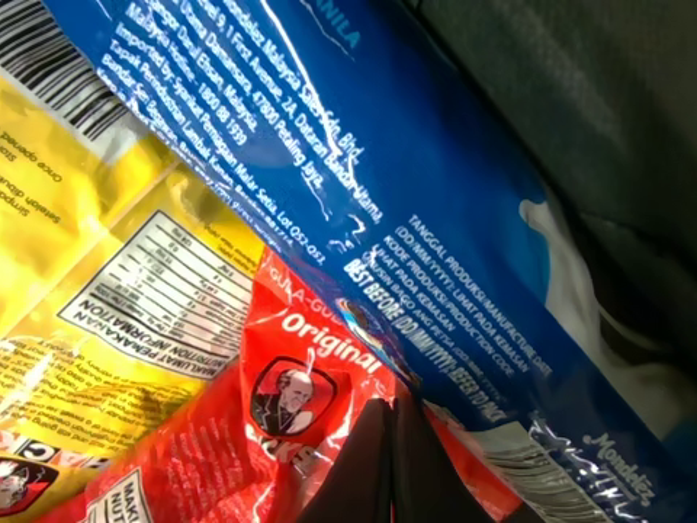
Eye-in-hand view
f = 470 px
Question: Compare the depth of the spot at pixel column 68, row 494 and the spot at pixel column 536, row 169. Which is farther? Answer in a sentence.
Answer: Between the spot at pixel column 68, row 494 and the spot at pixel column 536, row 169, the one lying at greater depth is the spot at pixel column 68, row 494.

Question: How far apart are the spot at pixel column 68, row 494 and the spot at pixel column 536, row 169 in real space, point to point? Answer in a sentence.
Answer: The distance separating the spot at pixel column 68, row 494 and the spot at pixel column 536, row 169 is roughly 143 millimeters.

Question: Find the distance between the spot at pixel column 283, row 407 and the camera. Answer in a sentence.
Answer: The camera sees the spot at pixel column 283, row 407 at a depth of 102 millimeters.

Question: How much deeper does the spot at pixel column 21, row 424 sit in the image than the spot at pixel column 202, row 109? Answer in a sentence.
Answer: From the camera, the spot at pixel column 21, row 424 is more distant than the spot at pixel column 202, row 109 by 49 millimeters.

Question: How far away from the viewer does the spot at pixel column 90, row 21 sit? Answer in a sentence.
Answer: Relative to the camera, the spot at pixel column 90, row 21 sits at a depth of 67 millimeters.

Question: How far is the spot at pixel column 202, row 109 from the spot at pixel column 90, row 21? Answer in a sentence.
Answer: As the crow flies, the spot at pixel column 202, row 109 to the spot at pixel column 90, row 21 is 20 millimeters.

